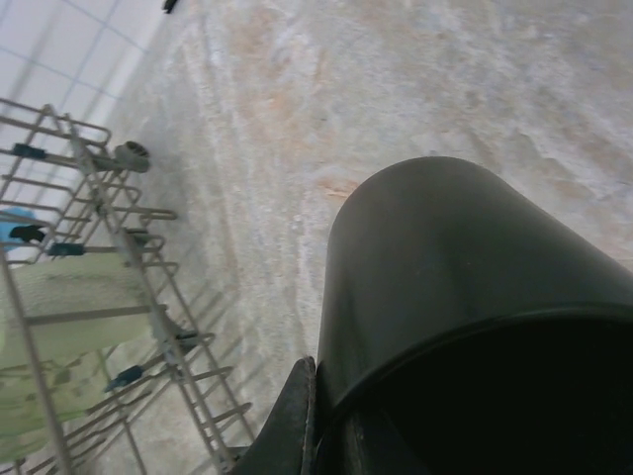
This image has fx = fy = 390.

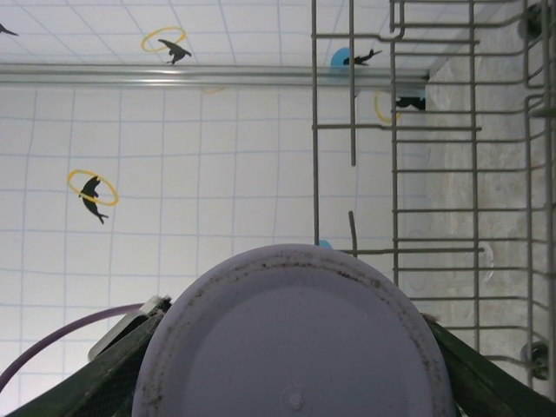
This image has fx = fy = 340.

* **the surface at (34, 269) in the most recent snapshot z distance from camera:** 68.0 centimetres.
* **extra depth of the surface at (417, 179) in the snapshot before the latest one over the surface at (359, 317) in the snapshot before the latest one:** 3.7 centimetres.
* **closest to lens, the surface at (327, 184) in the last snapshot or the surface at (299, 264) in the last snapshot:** The surface at (299, 264) in the last snapshot.
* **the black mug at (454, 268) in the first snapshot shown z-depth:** 7.7 centimetres.
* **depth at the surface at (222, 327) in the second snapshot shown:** 7.4 centimetres.
